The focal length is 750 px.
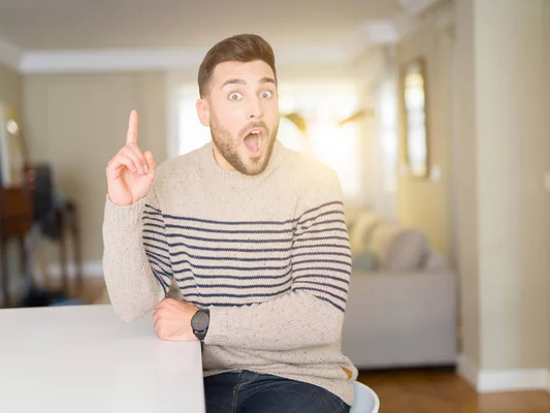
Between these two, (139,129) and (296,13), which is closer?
(296,13)

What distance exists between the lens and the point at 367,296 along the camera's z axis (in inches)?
158

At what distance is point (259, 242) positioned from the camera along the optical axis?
5.20 ft

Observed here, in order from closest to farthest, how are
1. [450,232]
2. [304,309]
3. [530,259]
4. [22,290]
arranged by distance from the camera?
1. [304,309]
2. [530,259]
3. [450,232]
4. [22,290]

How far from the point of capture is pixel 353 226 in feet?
20.2

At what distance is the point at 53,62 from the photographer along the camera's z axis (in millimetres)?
7841

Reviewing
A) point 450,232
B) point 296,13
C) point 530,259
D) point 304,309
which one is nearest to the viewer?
point 304,309

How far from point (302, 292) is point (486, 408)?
2317mm

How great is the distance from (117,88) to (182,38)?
53.9 inches

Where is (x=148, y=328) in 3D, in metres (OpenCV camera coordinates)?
(-0.27, 0.26, 1.63)

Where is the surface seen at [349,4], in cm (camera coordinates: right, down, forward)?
(54, -148, 554)

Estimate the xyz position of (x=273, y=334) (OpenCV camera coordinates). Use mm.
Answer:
(-2, 254, 1505)

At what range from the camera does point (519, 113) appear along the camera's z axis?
3.64m

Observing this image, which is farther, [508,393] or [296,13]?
[296,13]

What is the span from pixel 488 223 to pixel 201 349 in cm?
242

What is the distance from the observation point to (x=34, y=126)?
26.4ft

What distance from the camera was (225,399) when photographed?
1533mm

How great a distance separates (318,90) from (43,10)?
3.33m

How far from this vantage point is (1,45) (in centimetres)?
689

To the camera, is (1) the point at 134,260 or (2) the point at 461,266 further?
(2) the point at 461,266

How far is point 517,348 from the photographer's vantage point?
3762mm

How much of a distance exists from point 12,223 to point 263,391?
17.8 ft

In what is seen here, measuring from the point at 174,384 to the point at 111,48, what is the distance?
660cm
